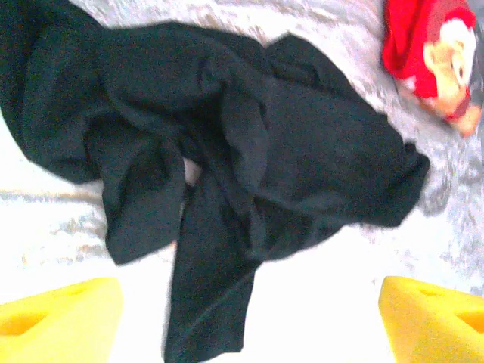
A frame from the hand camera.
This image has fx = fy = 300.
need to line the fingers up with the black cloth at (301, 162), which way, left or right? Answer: Right.
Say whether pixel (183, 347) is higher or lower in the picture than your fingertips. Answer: Lower.
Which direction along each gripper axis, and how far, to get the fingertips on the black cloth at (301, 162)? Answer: Right 67 millimeters, down 70 millimeters, forward 286 millimeters.
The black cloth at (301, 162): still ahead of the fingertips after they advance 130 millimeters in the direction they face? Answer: Yes.
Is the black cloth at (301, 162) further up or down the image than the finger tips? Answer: Up.
